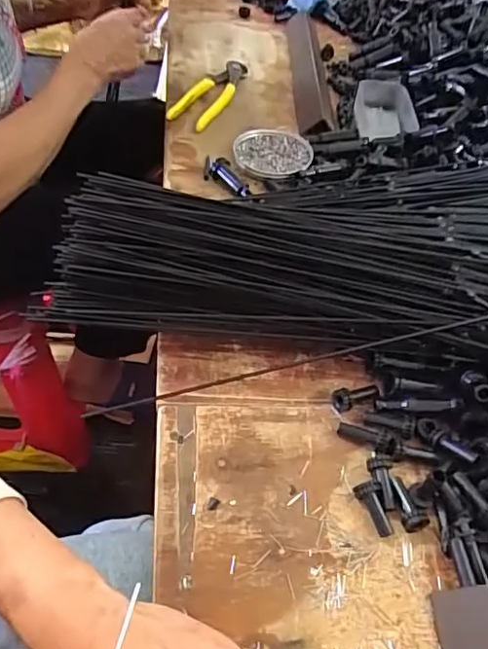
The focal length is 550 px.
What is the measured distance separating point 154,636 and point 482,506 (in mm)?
231

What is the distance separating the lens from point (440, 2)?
2.794 ft

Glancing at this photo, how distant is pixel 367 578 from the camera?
36.0cm

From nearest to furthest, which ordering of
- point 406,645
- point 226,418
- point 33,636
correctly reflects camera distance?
point 33,636, point 406,645, point 226,418

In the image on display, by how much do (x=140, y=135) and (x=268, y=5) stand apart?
30.0 centimetres

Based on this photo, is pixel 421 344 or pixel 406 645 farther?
pixel 421 344

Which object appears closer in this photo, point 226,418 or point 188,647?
point 188,647

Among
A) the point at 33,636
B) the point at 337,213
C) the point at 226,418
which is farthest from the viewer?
the point at 337,213

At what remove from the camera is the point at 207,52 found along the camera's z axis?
31.59 inches

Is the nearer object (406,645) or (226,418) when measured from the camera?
(406,645)

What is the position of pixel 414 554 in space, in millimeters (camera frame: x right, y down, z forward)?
(116, 159, 376)

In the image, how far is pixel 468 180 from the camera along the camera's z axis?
0.567m

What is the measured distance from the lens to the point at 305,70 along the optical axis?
785mm

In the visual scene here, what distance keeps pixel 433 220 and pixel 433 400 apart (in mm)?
155

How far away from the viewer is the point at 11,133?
0.625m

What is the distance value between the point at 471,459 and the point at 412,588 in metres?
0.100

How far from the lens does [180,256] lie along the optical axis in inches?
17.53

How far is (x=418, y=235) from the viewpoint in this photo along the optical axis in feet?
1.536

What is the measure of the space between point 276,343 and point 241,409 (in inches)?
2.60

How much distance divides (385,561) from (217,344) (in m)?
0.210

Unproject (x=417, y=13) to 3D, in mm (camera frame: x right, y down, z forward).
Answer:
(250, -451, 841)

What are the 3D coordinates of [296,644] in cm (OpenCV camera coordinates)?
(3.1, 19.6, 32.8)

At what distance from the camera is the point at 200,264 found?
44.5 centimetres
